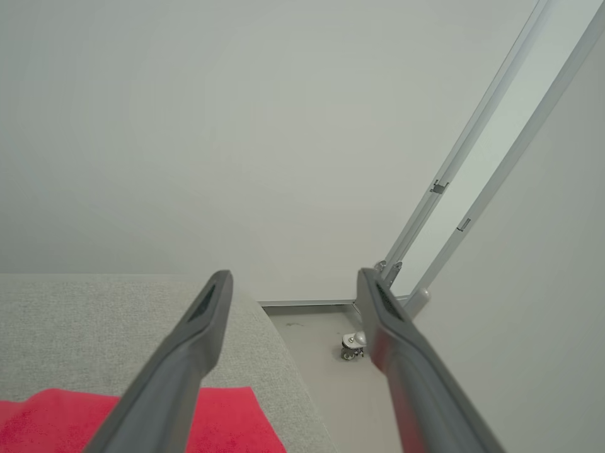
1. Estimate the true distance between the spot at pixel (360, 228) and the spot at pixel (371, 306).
0.652 meters
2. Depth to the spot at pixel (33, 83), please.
0.408 meters
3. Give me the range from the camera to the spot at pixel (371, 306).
0.089 meters
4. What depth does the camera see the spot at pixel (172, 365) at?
0.067 meters
